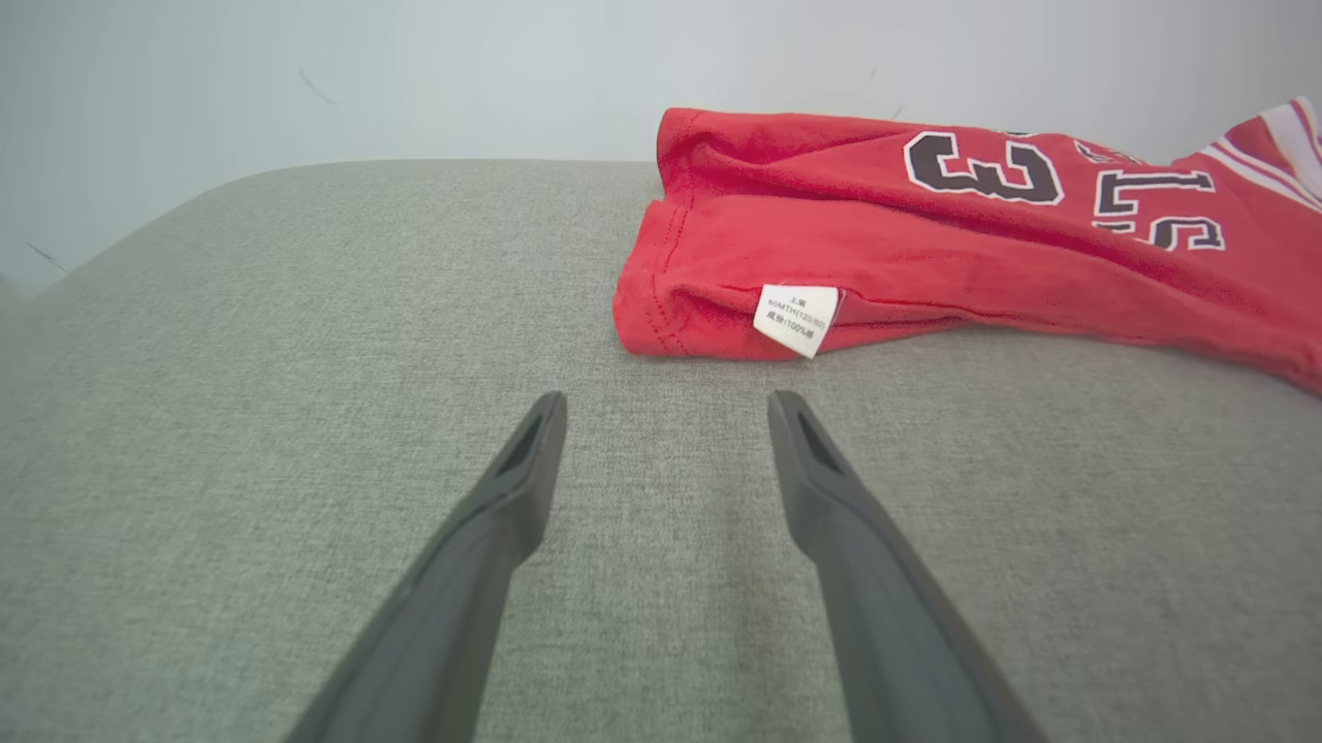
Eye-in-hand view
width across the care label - 25 mm.
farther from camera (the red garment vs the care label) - The red garment.
